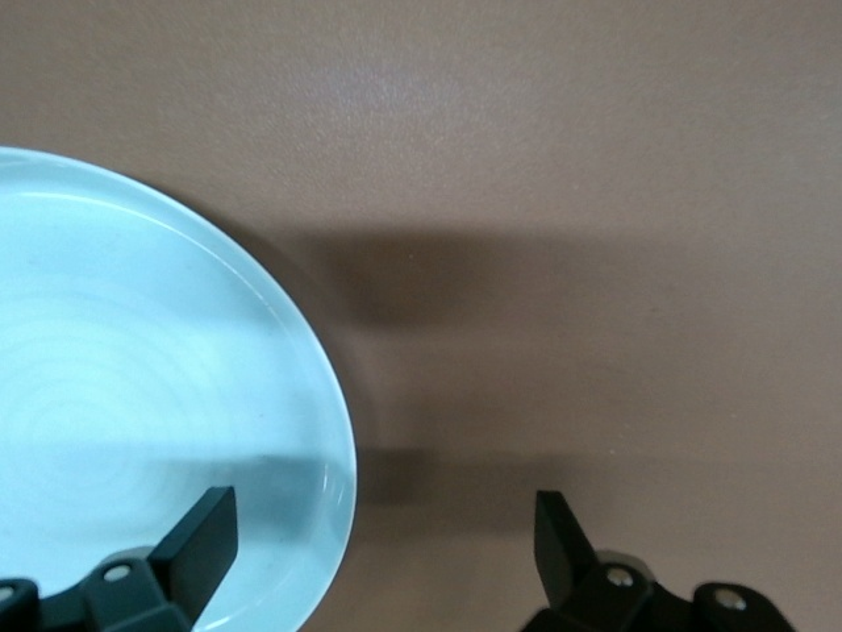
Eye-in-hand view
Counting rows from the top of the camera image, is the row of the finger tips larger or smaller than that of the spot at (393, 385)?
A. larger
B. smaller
A
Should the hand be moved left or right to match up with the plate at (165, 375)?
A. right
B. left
B
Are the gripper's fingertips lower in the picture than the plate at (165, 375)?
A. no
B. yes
B
